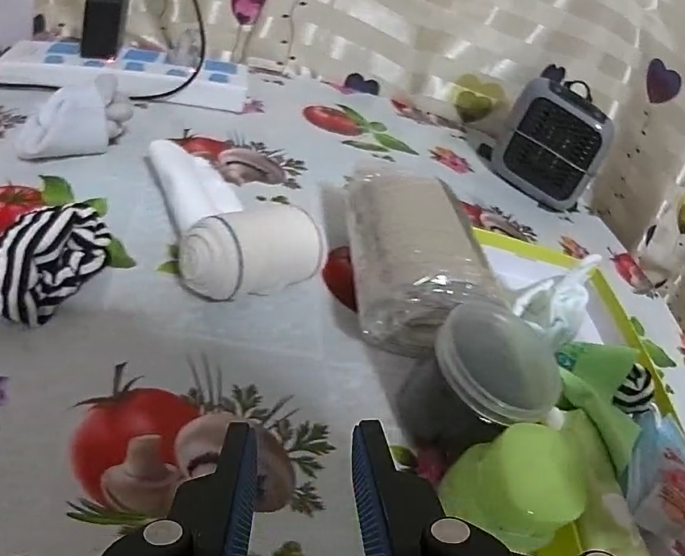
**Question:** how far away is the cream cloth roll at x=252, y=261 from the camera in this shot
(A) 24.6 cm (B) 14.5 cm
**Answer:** A

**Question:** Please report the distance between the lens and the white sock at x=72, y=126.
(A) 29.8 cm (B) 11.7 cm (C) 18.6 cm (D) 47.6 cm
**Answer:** A

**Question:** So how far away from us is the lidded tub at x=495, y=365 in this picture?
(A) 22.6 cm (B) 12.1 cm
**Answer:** A

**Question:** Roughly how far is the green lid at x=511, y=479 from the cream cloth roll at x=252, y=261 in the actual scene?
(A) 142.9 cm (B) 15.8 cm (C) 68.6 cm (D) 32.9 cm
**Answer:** B

